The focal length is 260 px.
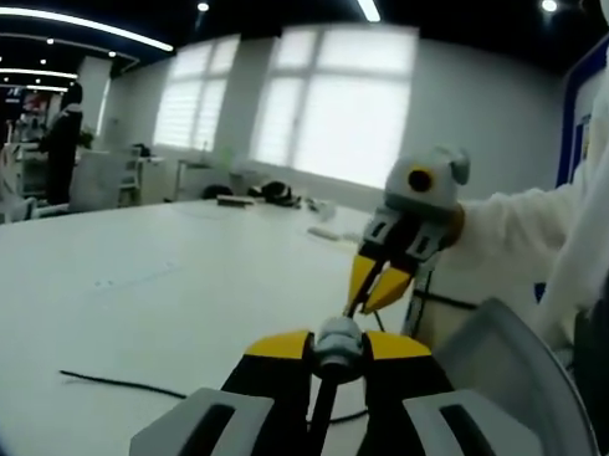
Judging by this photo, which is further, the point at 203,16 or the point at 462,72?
the point at 203,16

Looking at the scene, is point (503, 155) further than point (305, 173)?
No

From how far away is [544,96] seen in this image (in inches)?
58.49

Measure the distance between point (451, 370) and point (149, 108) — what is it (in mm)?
5165

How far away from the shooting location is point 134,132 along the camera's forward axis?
159.66 inches

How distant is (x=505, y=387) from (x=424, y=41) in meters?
2.871

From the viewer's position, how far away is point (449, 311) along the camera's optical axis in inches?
84.39

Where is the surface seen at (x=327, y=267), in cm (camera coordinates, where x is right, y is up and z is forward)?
(7.5, -13.3, 87.3)

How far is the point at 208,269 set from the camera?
0.698 m

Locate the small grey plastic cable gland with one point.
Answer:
[334, 339]

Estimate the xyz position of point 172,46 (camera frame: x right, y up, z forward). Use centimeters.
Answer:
(-232.2, 291.3, 319.4)

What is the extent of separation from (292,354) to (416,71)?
2.737 metres

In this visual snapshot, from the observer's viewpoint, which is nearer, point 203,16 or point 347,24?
point 347,24

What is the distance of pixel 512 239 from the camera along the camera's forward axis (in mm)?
277

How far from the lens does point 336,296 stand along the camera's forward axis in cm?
68.6

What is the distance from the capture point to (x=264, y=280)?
2.313 feet

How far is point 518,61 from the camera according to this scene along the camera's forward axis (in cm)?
153.6

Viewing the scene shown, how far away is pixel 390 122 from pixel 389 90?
1.121ft
